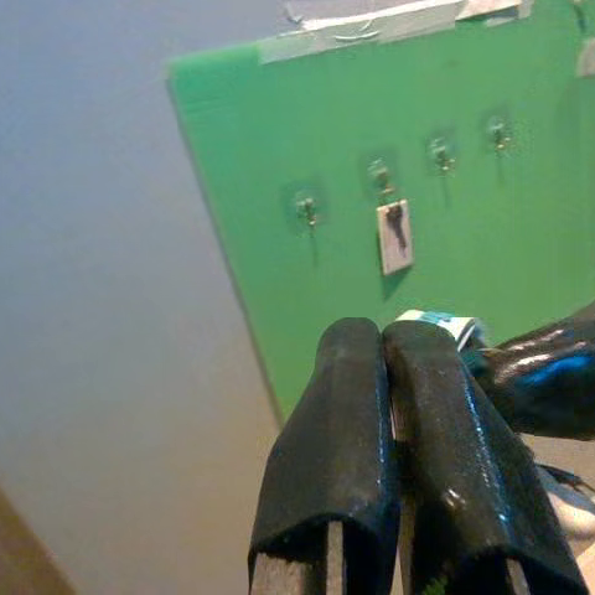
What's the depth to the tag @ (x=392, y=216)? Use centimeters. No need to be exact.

Roughly 58 cm from the viewpoint.

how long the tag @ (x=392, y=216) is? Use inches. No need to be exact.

My estimate is 3 in.

